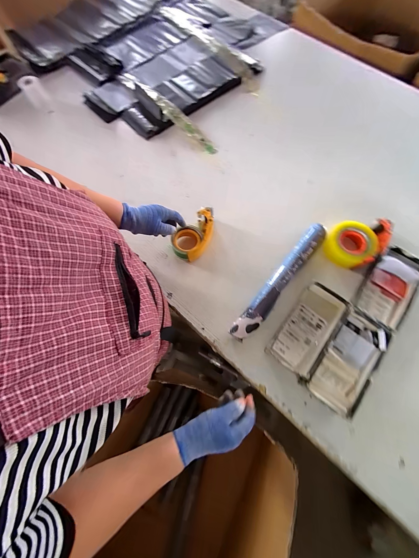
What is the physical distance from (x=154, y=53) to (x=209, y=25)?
0.833 feet

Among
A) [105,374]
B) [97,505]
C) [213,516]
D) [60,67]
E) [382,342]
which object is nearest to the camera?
[105,374]

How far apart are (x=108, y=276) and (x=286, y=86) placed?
109.0 centimetres

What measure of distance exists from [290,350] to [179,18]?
1.259 m

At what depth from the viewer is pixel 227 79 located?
83.2 centimetres

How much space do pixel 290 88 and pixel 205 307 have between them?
0.964m

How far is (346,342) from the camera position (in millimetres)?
524

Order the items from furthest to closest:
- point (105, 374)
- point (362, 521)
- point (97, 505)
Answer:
point (362, 521), point (97, 505), point (105, 374)

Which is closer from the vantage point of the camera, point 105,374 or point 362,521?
point 105,374

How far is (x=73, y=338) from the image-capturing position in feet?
0.715

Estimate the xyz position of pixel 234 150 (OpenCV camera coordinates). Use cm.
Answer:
(8.4, -43.9, 76.1)

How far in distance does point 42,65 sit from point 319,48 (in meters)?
1.007

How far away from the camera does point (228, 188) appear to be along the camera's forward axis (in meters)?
0.714

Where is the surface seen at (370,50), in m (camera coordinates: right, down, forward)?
(0.602, -0.852, 0.835)

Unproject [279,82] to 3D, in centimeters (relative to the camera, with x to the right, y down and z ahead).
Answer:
(28.5, -79.5, 90.5)

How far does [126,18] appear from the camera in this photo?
0.893 meters

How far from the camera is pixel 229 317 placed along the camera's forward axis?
582 mm

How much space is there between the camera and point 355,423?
499 mm

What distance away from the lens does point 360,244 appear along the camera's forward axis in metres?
0.580

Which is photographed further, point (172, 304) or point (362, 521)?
point (362, 521)

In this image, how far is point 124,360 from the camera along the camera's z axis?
0.261m

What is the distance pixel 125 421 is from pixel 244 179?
1090 millimetres

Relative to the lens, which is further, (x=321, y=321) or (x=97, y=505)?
(x=321, y=321)
